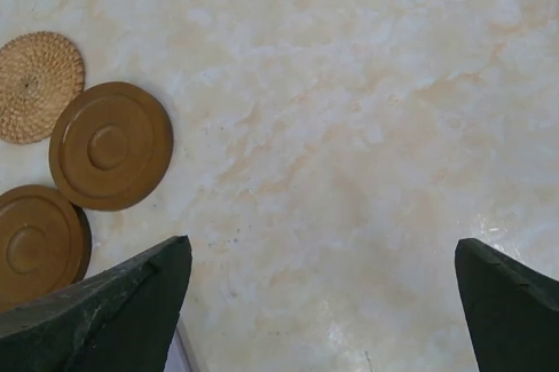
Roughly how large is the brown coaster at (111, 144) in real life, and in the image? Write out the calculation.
Actual size ~ 10.8 cm
Edge pixels: (111, 82), (111, 210)
Apparent size = 210 - 82 = 128 px
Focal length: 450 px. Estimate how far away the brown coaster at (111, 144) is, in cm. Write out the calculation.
Distance from the camera = focal length * actual size / apparent size = 450 * 10.8 / 128 = 38.0 cm
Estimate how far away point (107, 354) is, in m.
0.094
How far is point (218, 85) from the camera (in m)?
0.370
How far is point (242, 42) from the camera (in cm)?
37.4
